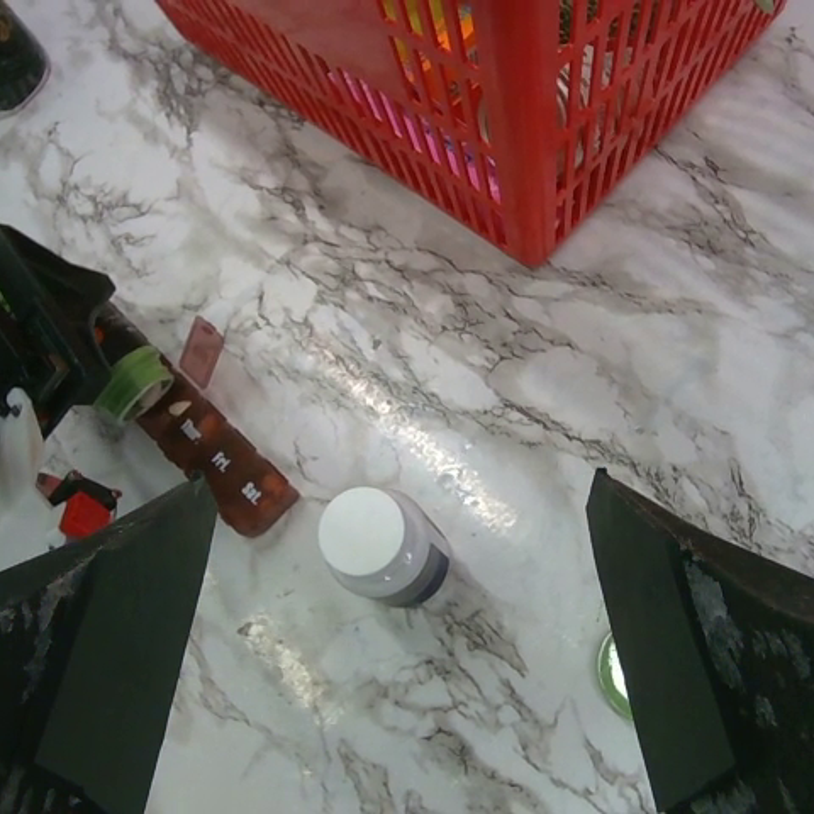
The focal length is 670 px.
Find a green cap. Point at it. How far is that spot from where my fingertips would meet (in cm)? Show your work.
Where the fingertips would meet: pixel (397, 498), depth ~ 14.9 cm
Green cap: pixel (143, 380), depth ~ 37.4 cm
Forward = object depth - fingertip depth = 37.4 - 14.9 = 22.5 cm
Right of the fingertips ~ -15.3 cm
Down from the fingertips ~ -3.6 cm
Distance = sqrt(forward**2 + right**2 + down**2) = sqrt(22.5**2 + (-15.3)**2 + (-3.6)**2) = 27.4 cm
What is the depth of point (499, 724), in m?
0.326
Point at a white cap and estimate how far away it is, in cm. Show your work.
Position in the image: (362, 526)
Opposite edges: (362, 487), (362, 575)
Size in the image = 575 - 487 = 88 px
Physical size ~ 3.7 cm
Distance = focal length * physical size / size in the image = 670 * 3.7 / 88 = 28.2 cm
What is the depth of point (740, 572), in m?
0.091
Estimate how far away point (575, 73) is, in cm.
27.0
